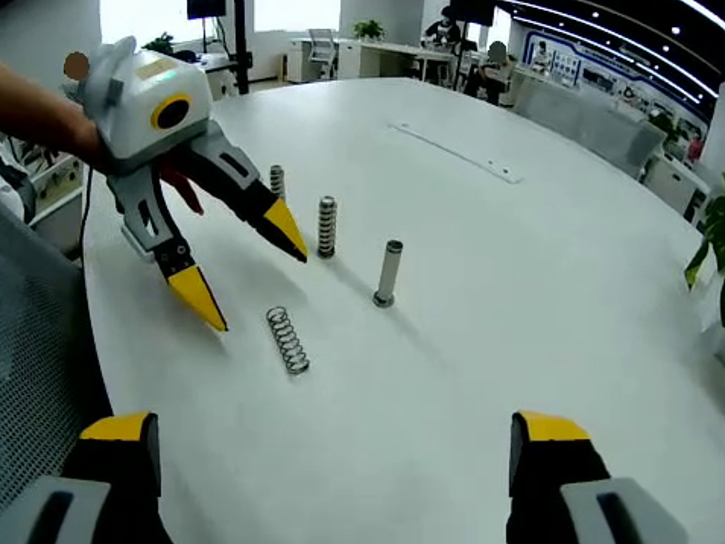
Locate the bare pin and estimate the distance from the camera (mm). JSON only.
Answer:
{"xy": [388, 274], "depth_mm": 236}

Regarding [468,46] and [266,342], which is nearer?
[266,342]

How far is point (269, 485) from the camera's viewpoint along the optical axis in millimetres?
147

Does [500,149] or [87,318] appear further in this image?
[500,149]

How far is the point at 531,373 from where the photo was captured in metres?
0.218

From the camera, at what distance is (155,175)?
181mm

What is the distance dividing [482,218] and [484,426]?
0.854ft

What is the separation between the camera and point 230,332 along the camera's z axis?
8.70 inches

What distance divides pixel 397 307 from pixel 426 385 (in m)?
0.071

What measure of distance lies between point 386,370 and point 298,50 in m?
4.763

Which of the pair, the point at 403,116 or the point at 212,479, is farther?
the point at 403,116

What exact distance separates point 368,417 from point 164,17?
473.4 centimetres

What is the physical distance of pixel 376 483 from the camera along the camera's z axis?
15.5 cm

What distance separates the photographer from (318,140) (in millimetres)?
507

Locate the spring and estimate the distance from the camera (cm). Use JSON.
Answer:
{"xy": [288, 339], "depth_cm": 22.0}

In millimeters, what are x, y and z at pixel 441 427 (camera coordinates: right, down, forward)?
(52, 100, 185)

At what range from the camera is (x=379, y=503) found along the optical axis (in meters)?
0.146

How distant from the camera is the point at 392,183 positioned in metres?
0.411

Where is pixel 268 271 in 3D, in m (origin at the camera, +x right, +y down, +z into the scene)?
(-0.082, -0.001, 0.271)
